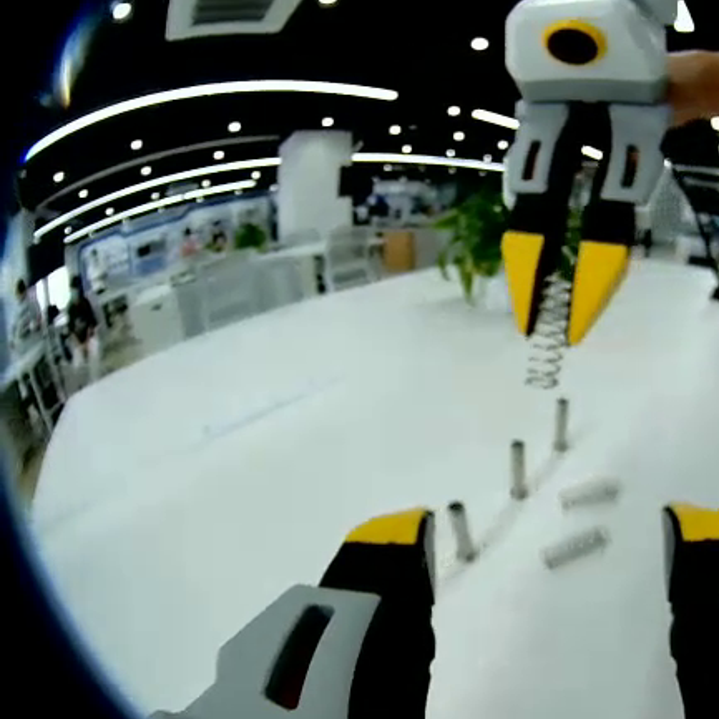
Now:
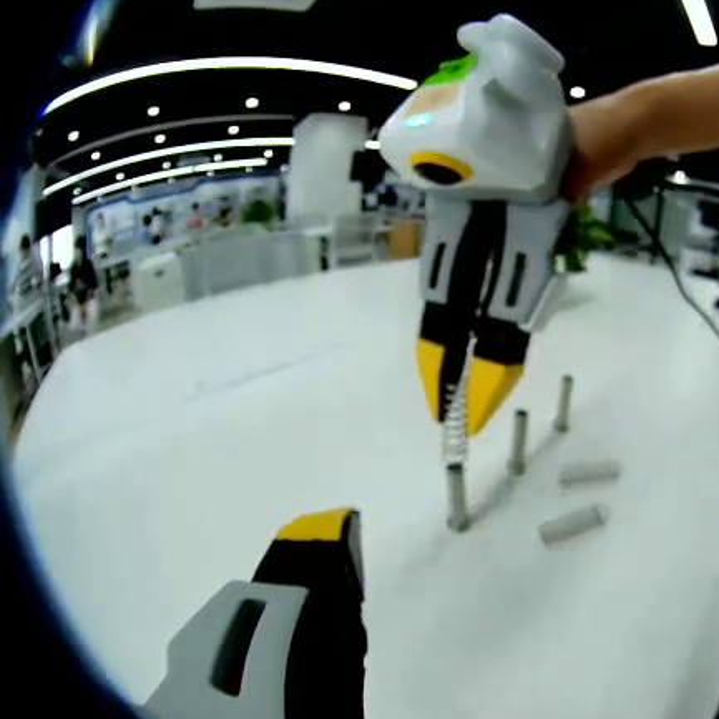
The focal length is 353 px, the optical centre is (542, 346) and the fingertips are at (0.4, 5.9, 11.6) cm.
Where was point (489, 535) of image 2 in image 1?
[495, 563]
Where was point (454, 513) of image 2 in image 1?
[460, 546]
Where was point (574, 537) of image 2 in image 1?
[577, 560]
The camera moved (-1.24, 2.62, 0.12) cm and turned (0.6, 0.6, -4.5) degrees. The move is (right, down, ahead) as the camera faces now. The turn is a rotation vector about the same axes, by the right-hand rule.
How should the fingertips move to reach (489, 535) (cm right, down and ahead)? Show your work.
Match in image 1: (495, 563)
Lens distortion: too large to triangulate
Estimated depth ≈ 21.8 cm
Right of the camera ≈ -3.7 cm
Down from the camera ≈ 13.1 cm
Offset = (right, down, depth) - fingertips = (-3.7, 13.1, 21.8) - (0.4, 5.9, 11.6) = (-4.1, 7.2, 10.2) cm
If I closed now, would that point be between the fingertips? no
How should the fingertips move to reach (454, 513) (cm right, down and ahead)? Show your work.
Match in image 1: (460, 546)
Lens distortion: too large to triangulate
Estimated depth ≈ 21.2 cm
Right of the camera ≈ -5.9 cm
Down from the camera ≈ 11.2 cm
Offset = (right, down, depth) - fingertips = (-5.9, 11.2, 21.2) - (0.4, 5.9, 11.6) = (-6.3, 5.3, 9.6) cm
If I closed now, would that point be between the fingertips? no
